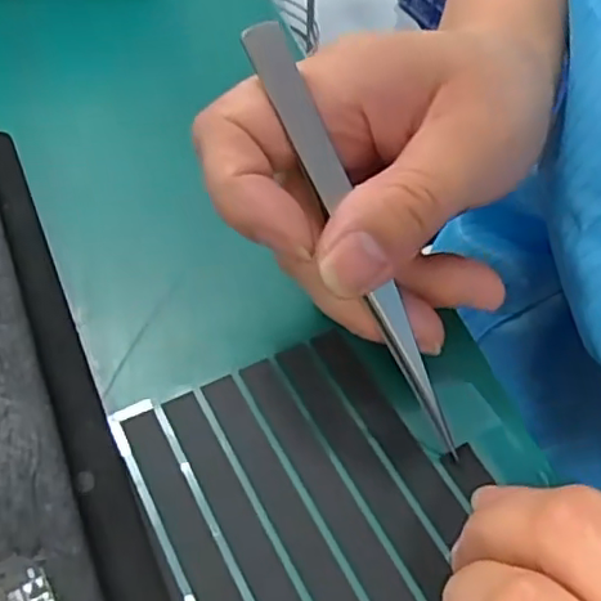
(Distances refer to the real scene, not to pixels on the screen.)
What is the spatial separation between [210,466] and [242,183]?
0.257 ft

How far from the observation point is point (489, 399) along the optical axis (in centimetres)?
21.1

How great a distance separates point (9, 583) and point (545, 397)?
18.9 centimetres

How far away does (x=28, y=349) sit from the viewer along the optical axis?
190 millimetres

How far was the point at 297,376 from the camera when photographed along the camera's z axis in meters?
0.21

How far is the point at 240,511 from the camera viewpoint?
0.632ft

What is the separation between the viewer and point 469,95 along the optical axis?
184 mm

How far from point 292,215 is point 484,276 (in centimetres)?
6.5

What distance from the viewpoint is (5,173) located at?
247 mm

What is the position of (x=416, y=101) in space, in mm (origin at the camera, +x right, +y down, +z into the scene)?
(31, -53, 187)

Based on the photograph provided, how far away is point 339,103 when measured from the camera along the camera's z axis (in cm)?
18.3

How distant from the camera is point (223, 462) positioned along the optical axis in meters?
0.20

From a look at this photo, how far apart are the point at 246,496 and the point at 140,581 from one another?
36mm

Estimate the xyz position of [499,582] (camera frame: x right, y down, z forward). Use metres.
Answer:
(0.038, 0.053, 0.140)

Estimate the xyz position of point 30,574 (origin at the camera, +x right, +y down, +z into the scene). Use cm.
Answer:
(-5.4, 5.4, 14.9)

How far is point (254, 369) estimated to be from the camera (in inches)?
8.49
